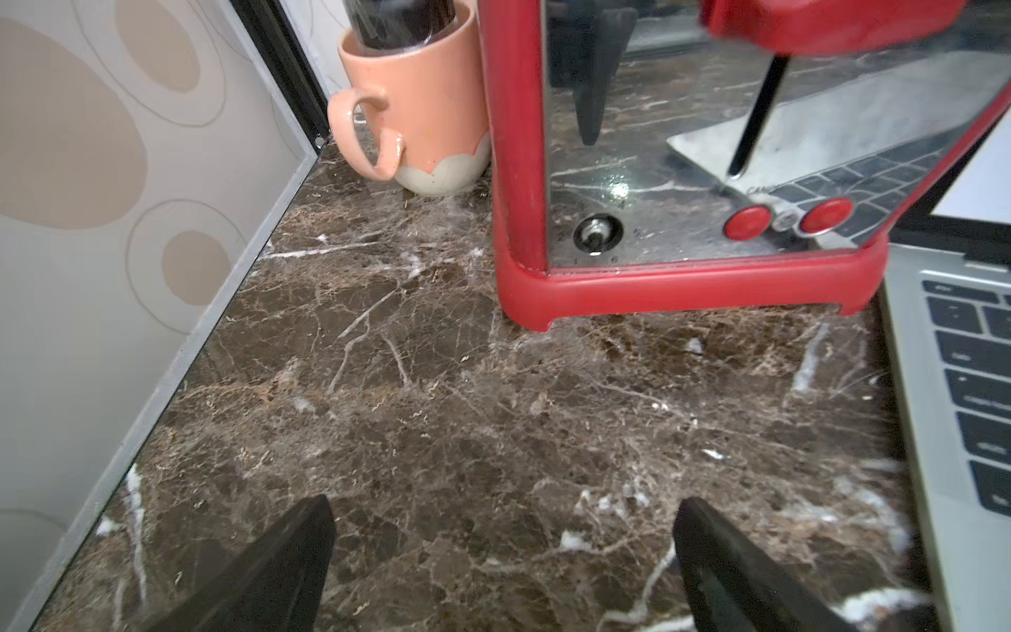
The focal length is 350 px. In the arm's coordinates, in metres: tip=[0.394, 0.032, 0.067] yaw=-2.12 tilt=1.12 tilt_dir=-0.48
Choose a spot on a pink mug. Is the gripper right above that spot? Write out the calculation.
Pink mug: pixel (419, 90)
Spot straight below the gripper: (521, 544)
Error right in the image ~ -0.046 m
Error up in the image ~ 0.206 m
Image right, in the arm's axes = (cos(yaw), sin(yaw)) = (cos(-2.12), sin(-2.12)) = (-0.522, -0.853)
Image up, in the arm's axes = (-sin(yaw), cos(yaw)) = (0.853, -0.522)
Move = error right * image right + error up * image up = -0.046 * (-0.522, -0.853) + 0.206 * (0.853, -0.522) = (0.200, -0.068) m
Target = tip + move = (0.394, 0.032) + (0.200, -0.068) = (0.594, -0.036) m
Length of the move = sqrt(0.200**2 + (-0.068)**2) = 0.211 m
Lined up (within 0.02 m)? 0.211 >= 0.02, so no
